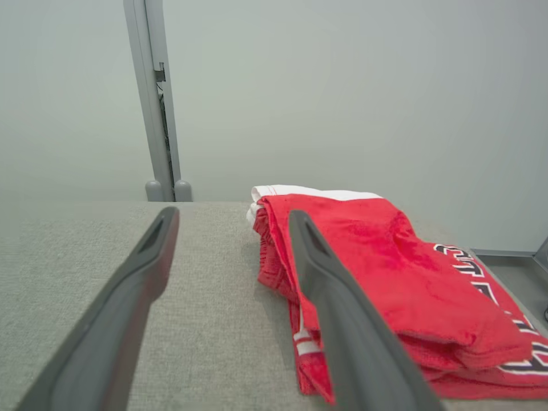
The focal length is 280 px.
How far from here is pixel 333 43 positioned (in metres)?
0.52

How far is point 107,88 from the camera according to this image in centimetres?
51.6

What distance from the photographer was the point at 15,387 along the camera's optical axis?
0.16 m

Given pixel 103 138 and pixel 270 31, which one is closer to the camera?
pixel 270 31

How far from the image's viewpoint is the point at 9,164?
581mm

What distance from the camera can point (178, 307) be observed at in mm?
229

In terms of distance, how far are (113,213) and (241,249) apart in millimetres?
184

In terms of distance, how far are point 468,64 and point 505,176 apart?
29.8cm

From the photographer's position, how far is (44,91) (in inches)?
19.85

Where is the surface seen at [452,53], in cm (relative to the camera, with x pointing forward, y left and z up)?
(54.1, -32.5, 27.8)

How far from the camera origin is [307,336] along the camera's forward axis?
20.6 centimetres

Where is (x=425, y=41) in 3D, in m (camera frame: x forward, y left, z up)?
(0.527, -0.271, 0.295)

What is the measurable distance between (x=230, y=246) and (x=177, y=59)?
403 mm

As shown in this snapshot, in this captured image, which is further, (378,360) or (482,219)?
(482,219)

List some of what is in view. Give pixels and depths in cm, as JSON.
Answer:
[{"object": "garment", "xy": [387, 268], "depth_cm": 23.3}]

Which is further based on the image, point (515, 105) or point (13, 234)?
point (515, 105)

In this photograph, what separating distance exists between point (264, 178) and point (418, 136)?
1.116 ft

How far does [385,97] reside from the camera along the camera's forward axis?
0.58 m
